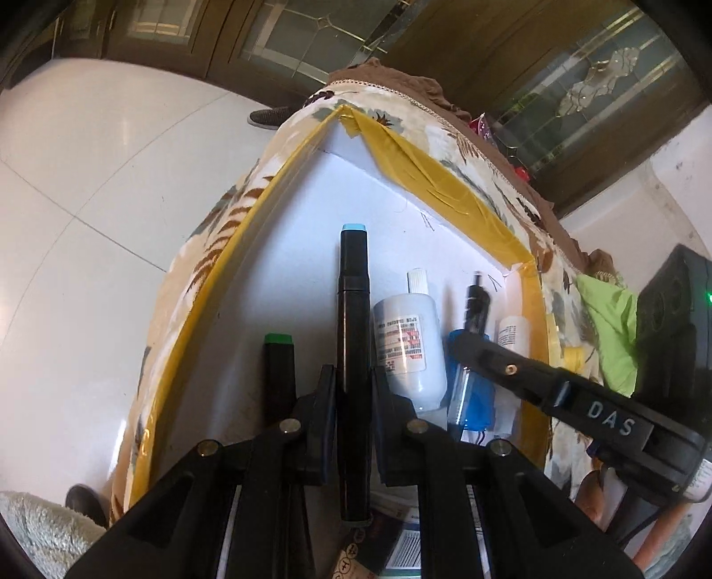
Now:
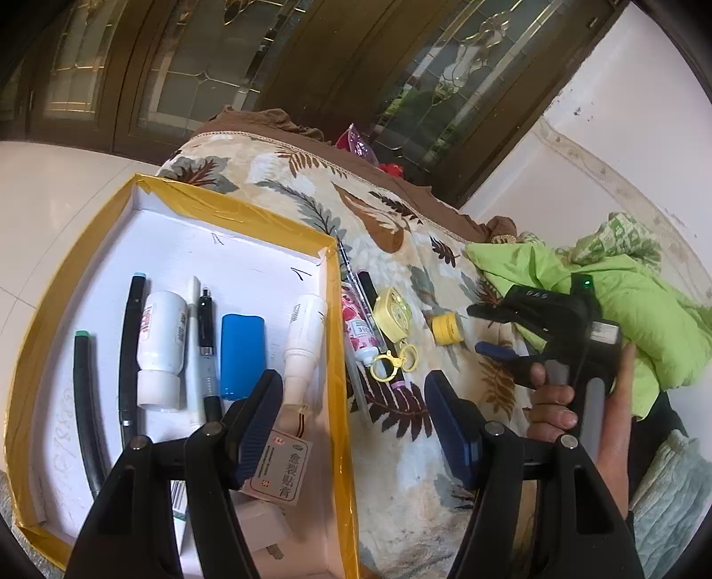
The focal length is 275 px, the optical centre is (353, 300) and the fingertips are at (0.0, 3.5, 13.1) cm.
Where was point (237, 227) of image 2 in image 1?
[448, 215]
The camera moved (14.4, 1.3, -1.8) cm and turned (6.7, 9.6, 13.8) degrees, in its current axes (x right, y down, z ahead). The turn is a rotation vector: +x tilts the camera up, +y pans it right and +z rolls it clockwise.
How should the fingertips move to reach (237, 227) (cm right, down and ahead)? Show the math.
In image 1: (448, 215)
Lens distortion: too large to triangulate
Depth ≈ 25.1 cm
Right of the camera ≈ -11.7 cm
Down from the camera ≈ -7.3 cm
From the fingertips = (right, down, depth) − fingertips = (-11.7, -7.3, 25.1) − (0.0, 3.5, 13.1) = (-11.7, -10.8, 12.0) cm
Between the fingers? no
